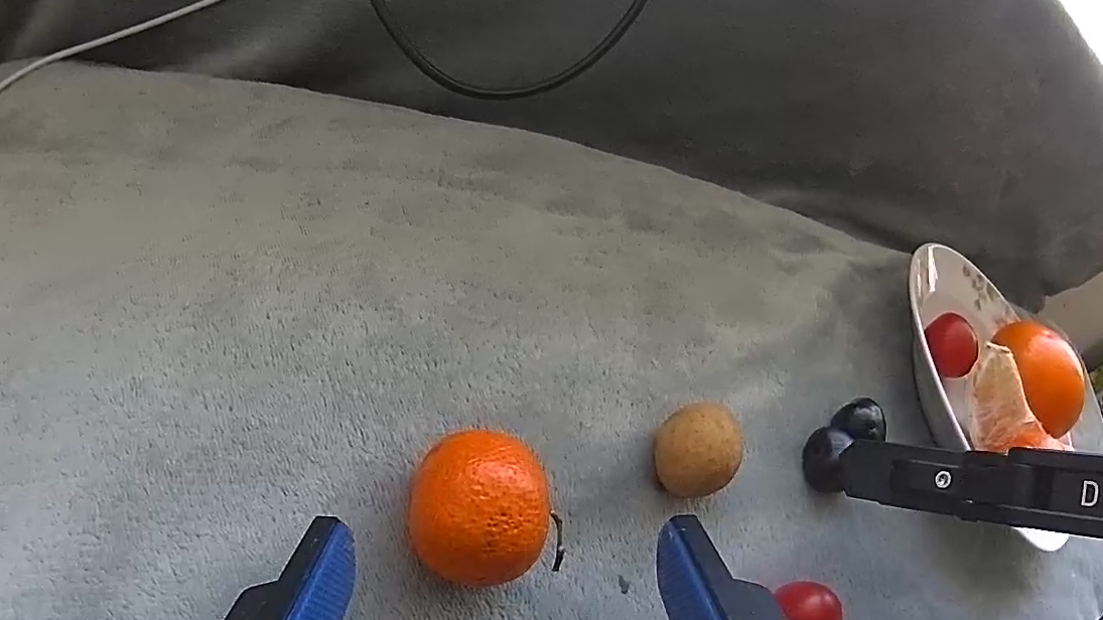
Q: If a sensor reports each object's distance from the lens in meters, which reading would be higher, the tomato at column 954, row 345 or the orange at column 478, row 495?
A: the tomato
Q: A laser rangefinder at the camera fires one pulse that strikes both the orange at column 478, row 495 and the tomato at column 954, row 345. Does the reflection off the orange at column 478, row 495 come back earlier?
A: yes
Q: From the viewpoint of someone facing the lens, which side is the tomato at column 954, row 345 on when compared to the orange at column 478, row 495, right or left?
A: left
Q: Which side of the orange at column 478, row 495, left or right from the camera's view, can a gripper come in from sideways with no risk of bumping the tomato at column 954, row 345?
A: left
